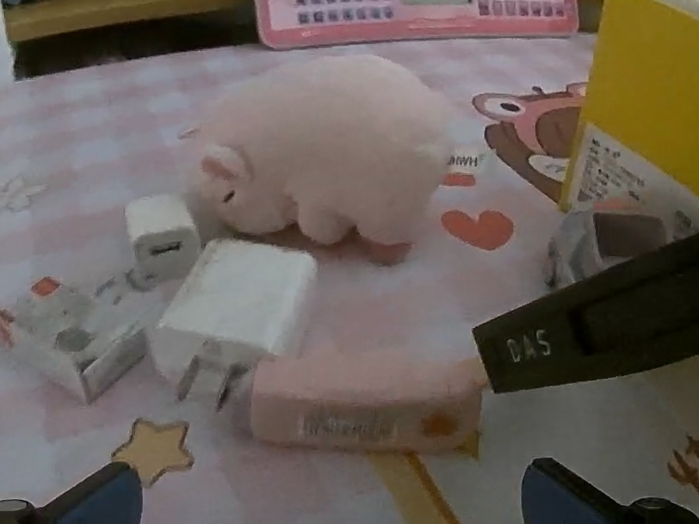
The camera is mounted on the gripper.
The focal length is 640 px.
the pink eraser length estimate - 6.7 centimetres.
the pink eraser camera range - 18.3 centimetres.
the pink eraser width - 2.9 centimetres.
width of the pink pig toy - 9.9 centimetres.
